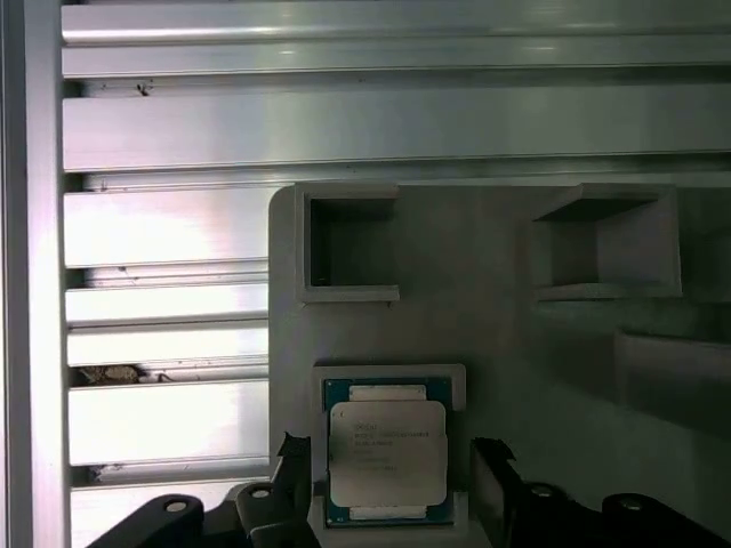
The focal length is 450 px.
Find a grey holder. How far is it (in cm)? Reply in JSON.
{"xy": [605, 240], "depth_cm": 17.9}
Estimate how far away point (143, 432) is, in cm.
18.2
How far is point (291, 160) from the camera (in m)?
0.189
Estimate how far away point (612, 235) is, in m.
0.174
